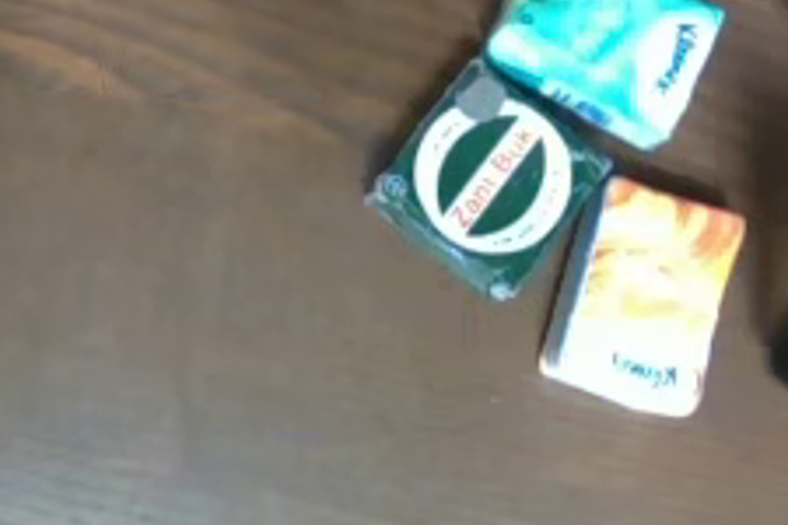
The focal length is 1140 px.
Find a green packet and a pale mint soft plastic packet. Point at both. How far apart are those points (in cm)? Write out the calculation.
Green packet: pixel (488, 183), depth ≈ 40.1 cm
Pale mint soft plastic packet: pixel (607, 36), depth ≈ 40.1 cm
Gap across the image ≈ 6.7 cm
Depth gap = 40.1 - 40.1 = 0.0 cm
Straight-line distance = √(gap across the image² + depth gap²) = √(6.7² + 0.0²) = 6.7 cm
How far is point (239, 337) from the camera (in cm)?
41.5
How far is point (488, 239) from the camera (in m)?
0.399
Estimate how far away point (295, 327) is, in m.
0.417
